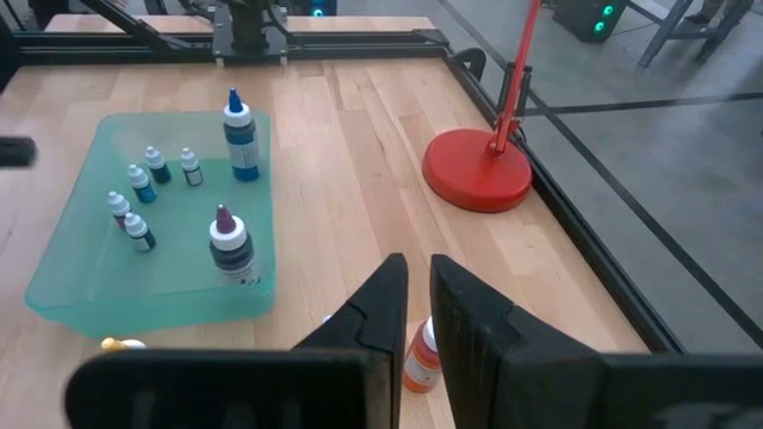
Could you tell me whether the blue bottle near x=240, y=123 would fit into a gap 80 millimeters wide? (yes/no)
yes
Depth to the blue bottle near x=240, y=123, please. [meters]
0.422
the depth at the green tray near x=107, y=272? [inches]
14.9
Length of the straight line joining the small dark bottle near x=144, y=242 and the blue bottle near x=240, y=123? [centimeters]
15.7
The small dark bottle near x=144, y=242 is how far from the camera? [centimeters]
39.3
